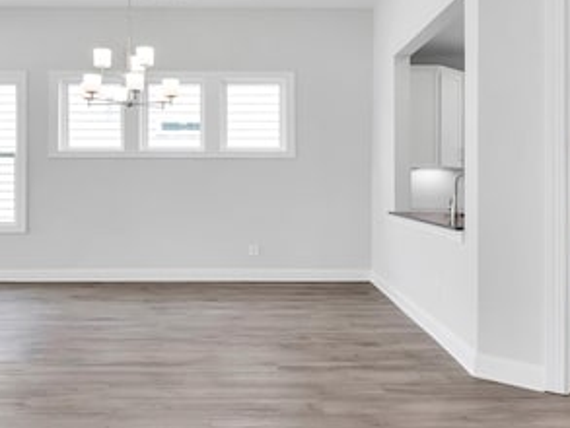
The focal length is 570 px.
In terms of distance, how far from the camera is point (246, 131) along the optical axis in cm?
631

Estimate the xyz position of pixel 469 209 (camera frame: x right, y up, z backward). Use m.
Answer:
(1.05, 0.04, -3.28)

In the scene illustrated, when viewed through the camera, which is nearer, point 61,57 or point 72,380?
point 72,380

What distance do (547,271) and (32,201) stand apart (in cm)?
522

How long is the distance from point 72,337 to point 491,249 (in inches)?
112

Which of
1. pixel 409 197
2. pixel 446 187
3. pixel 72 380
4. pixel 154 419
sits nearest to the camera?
pixel 154 419

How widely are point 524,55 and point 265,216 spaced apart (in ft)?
12.2

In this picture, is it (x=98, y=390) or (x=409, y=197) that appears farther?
(x=409, y=197)

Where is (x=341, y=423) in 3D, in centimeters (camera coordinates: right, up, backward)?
(25, -93, -267)

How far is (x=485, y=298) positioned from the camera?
3189 mm

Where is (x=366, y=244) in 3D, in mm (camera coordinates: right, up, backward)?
(892, -314, -6335)

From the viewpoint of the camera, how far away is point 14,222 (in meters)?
6.24

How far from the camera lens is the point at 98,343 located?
13.0 ft

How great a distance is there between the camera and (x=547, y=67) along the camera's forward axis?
2902 mm

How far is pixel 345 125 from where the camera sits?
20.6 feet

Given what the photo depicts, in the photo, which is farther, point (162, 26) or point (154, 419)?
point (162, 26)

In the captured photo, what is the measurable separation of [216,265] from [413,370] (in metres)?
3.28

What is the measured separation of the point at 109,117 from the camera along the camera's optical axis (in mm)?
6234

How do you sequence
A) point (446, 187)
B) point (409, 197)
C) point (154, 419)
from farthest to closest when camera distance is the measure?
1. point (446, 187)
2. point (409, 197)
3. point (154, 419)

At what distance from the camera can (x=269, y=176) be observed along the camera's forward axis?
627cm

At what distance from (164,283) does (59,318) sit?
164 cm

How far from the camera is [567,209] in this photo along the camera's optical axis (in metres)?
2.92

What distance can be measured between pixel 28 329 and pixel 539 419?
3447 millimetres
